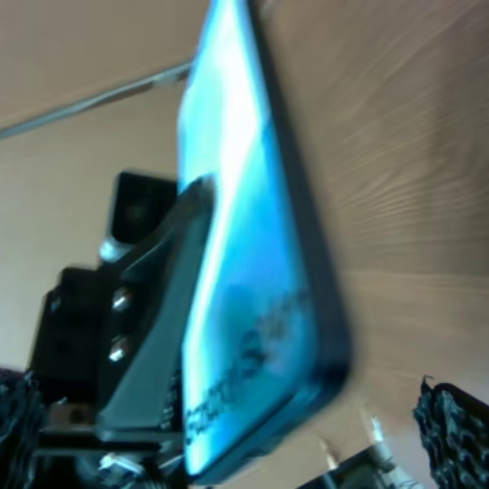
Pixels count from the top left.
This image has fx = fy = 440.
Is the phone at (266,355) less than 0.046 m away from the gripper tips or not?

Yes.

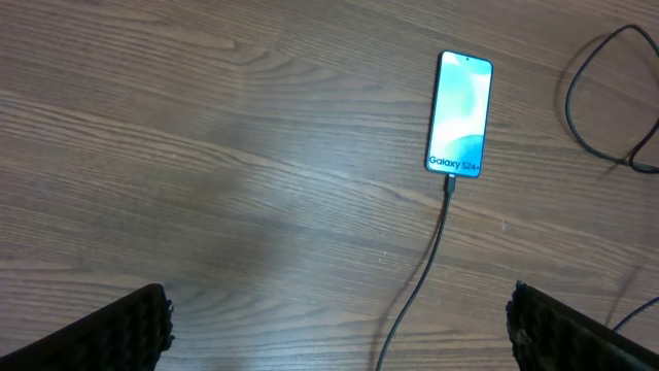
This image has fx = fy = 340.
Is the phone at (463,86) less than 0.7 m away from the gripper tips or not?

Yes.

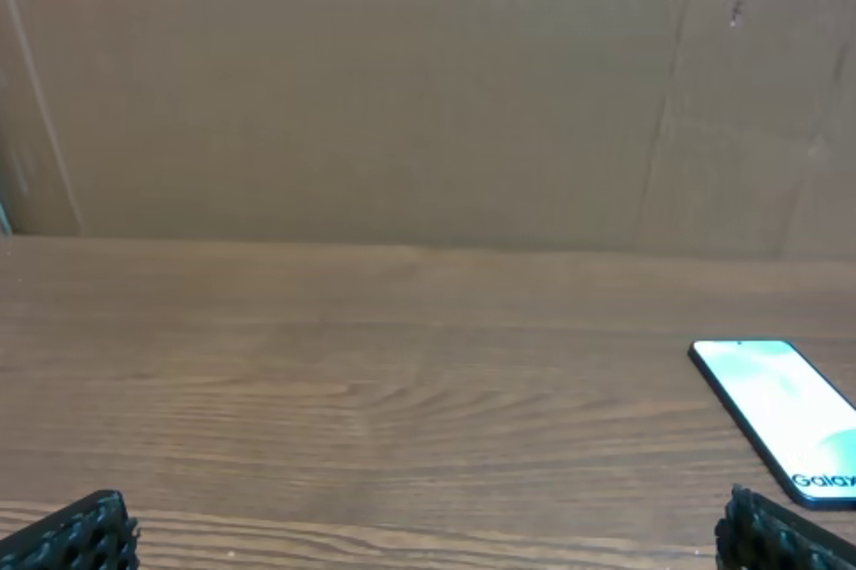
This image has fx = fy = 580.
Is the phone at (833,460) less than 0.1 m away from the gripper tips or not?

No.

